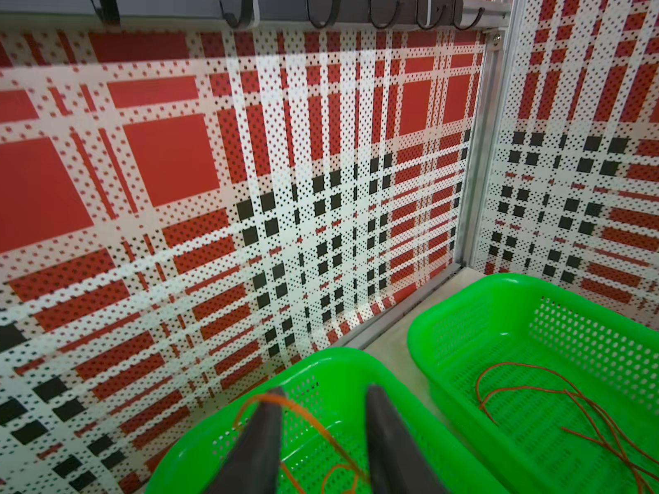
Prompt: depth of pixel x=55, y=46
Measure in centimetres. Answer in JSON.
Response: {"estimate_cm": 18.5}

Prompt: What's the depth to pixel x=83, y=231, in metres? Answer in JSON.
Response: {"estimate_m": 0.236}

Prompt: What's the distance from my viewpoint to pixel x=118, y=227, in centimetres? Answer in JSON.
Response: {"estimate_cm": 25.1}

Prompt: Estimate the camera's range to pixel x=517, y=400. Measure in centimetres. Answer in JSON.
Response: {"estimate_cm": 38.7}

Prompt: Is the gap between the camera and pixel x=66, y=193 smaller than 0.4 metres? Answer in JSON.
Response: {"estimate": true}

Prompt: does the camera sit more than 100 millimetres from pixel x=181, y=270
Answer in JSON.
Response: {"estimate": true}

